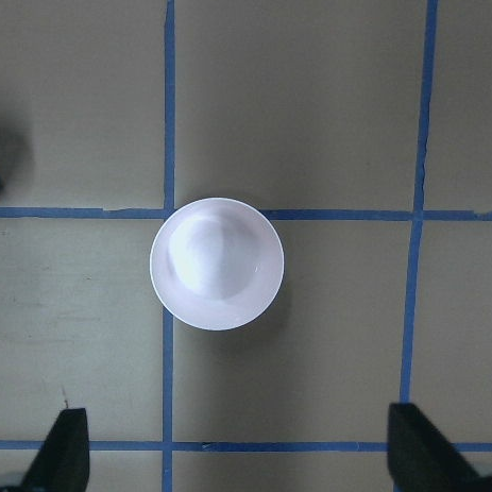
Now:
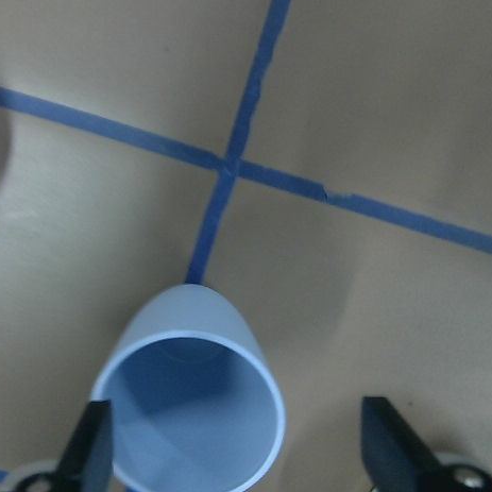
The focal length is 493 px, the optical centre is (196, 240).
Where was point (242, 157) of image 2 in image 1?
[423, 209]
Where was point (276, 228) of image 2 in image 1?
[453, 242]
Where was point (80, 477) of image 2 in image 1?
on the gripper
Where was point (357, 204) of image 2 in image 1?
out of view
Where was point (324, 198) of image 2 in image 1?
[476, 217]
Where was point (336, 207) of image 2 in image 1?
[484, 221]
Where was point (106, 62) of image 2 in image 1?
[336, 178]
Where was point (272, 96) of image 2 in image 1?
[432, 170]
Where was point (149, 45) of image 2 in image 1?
[358, 162]
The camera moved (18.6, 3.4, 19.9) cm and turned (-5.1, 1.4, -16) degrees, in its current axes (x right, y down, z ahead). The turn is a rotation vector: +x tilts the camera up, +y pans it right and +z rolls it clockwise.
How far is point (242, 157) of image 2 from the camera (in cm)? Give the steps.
Same point in image 1: (423, 209)
Lens distortion: small
Without the rotation = (423, 209) rotated by (5.1, -1.4, 16) degrees = (415, 228)
Parallax in x = 415 − 242 = 173 px
Pixels from centre = 415 − 196 = 219 px
Depth = (focal length × move right − pixels from centre × move ahead) ÷ parallax = (493 × 18.6 − 219 × 19.9) ÷ 173 = (9169.8 − 4358.1) ÷ 173 = 4811.7 ÷ 173 = 27.8 cm
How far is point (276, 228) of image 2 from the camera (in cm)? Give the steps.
Same point in image 1: (453, 242)
Lens distortion: small
Without the rotation = (453, 242) rotated by (5.1, -1.4, 16) degrees = (433, 267)
Parallax in x = 433 − 276 = 157 px
Pixels from centre = 433 − 196 = 237 px
Depth = (focal length × move right − pixels from centre × move ahead) ÷ parallax = (493 × 18.6 − 237 × 19.9) ÷ 157 = (9169.8 − 4716.3) ÷ 157 = 4453.5 ÷ 157 = 28.4 cm
